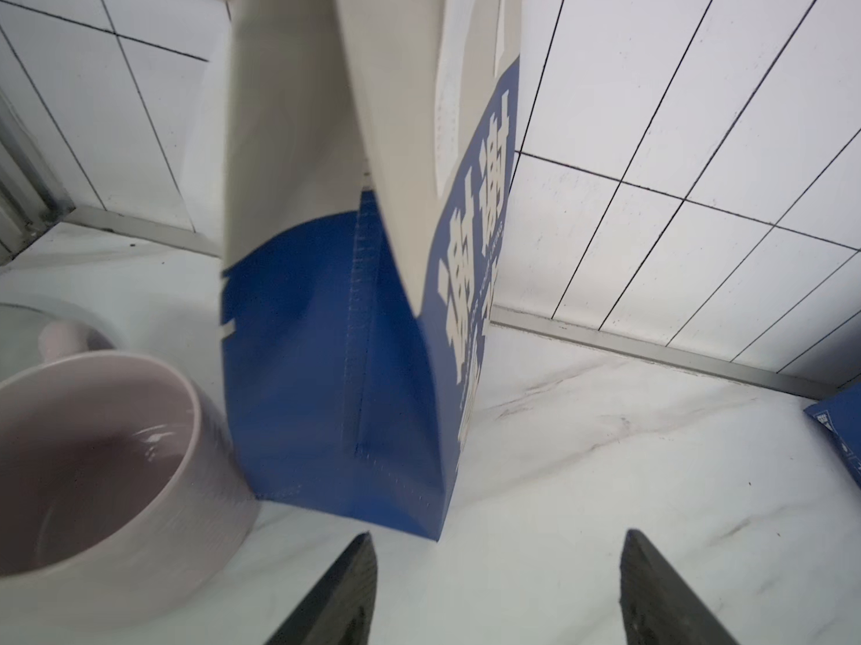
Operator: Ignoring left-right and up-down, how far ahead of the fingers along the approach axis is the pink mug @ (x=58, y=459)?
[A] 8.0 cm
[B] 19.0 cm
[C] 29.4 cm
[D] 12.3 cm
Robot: A
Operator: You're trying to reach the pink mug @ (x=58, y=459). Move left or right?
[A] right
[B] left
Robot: B
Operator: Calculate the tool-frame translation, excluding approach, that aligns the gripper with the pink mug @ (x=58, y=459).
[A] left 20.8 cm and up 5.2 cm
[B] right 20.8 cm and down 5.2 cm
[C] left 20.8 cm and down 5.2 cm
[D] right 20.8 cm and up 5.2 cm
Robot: C
